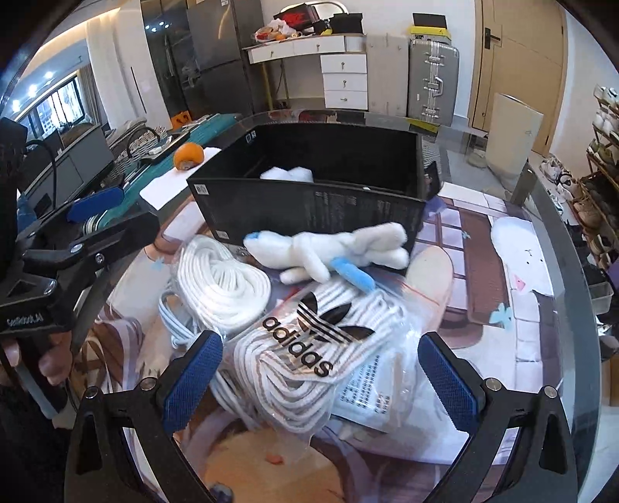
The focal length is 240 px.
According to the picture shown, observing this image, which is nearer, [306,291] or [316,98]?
[306,291]

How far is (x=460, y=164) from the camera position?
0.291 meters

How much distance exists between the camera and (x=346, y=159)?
0.226m

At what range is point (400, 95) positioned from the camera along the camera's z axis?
130.2 centimetres

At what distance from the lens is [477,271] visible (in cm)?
17.2

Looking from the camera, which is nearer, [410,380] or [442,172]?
[410,380]

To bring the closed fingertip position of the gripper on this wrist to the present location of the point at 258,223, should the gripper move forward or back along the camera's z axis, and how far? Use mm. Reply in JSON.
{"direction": "forward", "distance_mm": 44}

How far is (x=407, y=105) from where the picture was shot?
134.1 cm

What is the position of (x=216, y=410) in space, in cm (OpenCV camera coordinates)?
(-6.8, 9.2, 12.3)

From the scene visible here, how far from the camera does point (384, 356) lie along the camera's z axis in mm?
123

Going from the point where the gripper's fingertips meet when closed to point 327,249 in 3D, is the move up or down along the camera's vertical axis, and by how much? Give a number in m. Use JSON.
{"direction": "up", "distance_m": 0.048}

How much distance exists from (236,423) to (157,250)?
20.3 centimetres

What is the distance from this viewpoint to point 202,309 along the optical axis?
0.128m

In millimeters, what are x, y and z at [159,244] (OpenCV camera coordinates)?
(-185, -27, 225)

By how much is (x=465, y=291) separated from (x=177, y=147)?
682mm

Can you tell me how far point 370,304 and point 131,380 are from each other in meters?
0.195

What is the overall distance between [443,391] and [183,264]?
0.550ft

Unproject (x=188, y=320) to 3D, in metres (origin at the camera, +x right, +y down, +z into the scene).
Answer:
(-0.090, 0.036, 0.141)

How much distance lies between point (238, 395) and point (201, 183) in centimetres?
14.9

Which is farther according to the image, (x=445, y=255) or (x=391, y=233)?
(x=445, y=255)

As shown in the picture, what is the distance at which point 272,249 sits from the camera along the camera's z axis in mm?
162

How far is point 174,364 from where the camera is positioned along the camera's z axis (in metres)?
0.072

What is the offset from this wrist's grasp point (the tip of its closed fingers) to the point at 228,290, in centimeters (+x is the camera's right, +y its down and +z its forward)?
(-6.2, -2.2, 1.7)

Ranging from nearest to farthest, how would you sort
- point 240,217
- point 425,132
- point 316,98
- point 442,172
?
point 240,217, point 442,172, point 425,132, point 316,98

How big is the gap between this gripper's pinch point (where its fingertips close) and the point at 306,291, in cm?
2.6

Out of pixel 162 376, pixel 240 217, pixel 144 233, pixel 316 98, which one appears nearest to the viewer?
pixel 162 376

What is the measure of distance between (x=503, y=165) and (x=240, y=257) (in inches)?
15.25
